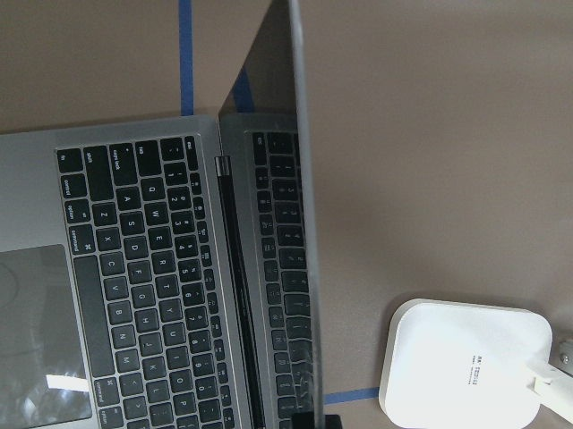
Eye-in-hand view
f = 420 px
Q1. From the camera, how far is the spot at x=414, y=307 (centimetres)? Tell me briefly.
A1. 38.0 cm.

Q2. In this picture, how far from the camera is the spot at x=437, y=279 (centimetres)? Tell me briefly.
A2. The spot at x=437, y=279 sits about 39.3 cm away.

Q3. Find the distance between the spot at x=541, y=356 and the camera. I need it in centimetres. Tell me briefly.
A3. About 40.5 cm.

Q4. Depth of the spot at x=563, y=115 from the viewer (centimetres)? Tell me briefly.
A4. 41.1 cm or so.

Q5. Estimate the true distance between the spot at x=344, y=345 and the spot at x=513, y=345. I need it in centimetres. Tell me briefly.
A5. My estimate is 16.8 cm.

